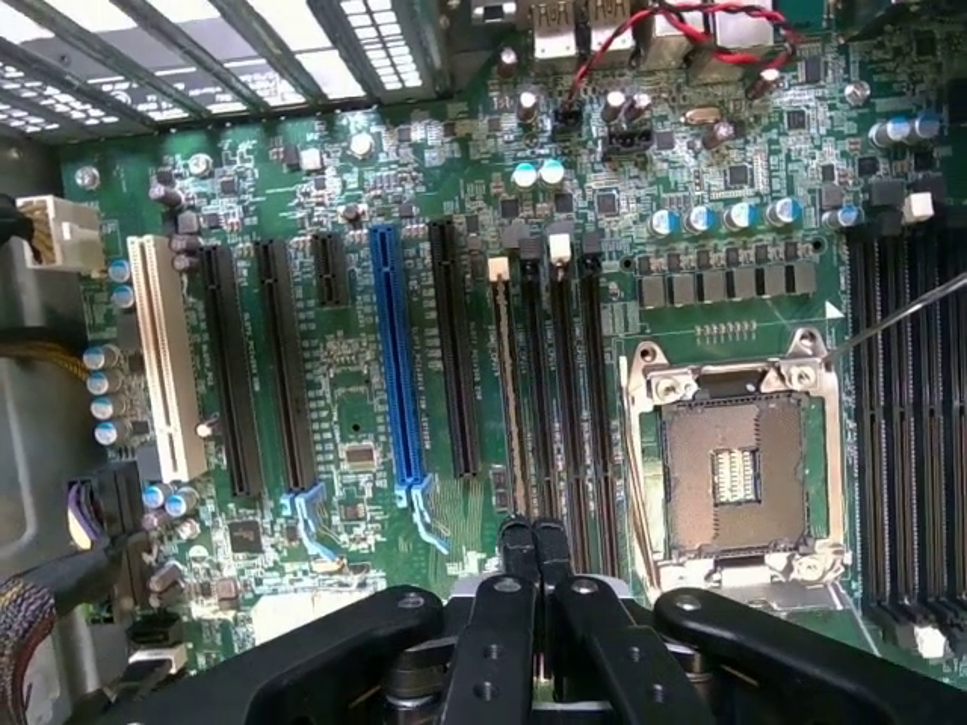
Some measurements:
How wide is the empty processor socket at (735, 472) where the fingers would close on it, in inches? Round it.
That'd be about 2 inches.

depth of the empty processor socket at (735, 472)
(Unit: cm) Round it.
Looks like 21 centimetres.

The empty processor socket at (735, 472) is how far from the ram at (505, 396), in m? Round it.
~0.09 metres

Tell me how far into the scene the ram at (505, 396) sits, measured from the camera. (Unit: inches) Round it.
Around 8 inches.

